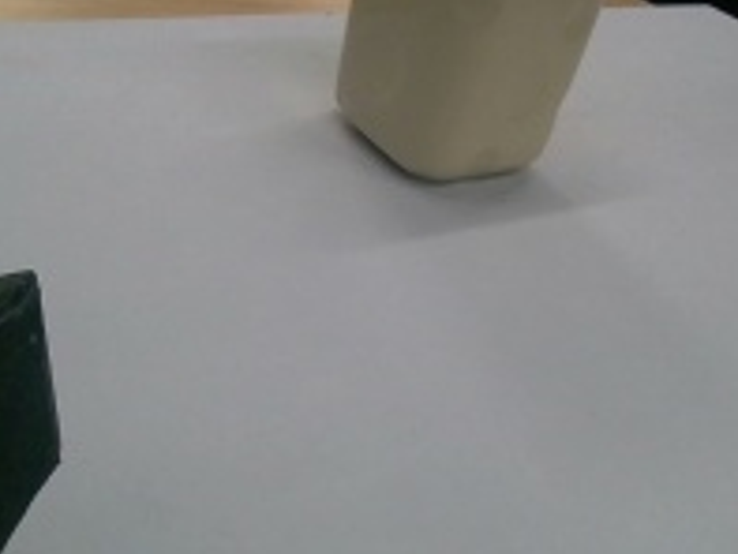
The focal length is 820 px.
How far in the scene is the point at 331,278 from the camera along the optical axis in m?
0.283

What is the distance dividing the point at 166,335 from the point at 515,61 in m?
0.172

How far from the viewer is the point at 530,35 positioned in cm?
31.3

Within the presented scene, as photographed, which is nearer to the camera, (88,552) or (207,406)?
(88,552)

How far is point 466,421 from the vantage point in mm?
242

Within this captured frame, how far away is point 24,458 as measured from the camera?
8.6cm

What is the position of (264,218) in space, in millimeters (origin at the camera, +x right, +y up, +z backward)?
(-39, 21, -304)

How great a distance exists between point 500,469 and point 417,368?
0.142 ft

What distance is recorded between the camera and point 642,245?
1.144 ft

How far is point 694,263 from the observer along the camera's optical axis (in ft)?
1.136

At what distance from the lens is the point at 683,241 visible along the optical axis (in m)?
0.358

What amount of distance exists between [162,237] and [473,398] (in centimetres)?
12.0

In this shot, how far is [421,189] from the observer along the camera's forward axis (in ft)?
1.137

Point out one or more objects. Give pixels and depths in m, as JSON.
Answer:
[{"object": "cup", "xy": [477, 20], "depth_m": 0.300}]

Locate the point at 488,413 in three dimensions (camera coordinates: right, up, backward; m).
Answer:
(0.036, -0.042, -0.247)

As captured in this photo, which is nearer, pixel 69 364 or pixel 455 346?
pixel 69 364

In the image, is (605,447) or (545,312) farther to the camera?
(545,312)

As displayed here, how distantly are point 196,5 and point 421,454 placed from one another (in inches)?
15.05
